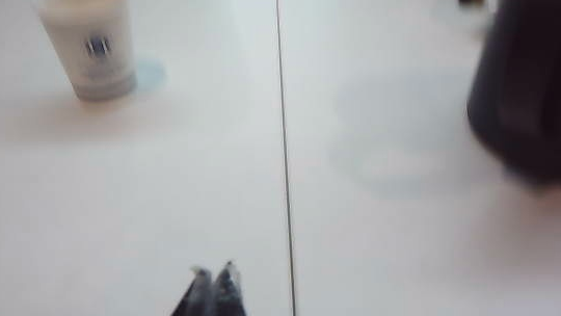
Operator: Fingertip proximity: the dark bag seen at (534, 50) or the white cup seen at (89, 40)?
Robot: the dark bag
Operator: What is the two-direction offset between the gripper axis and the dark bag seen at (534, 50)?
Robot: 15.8 cm to the right and 3.8 cm down
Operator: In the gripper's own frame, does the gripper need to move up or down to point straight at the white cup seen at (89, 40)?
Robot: down
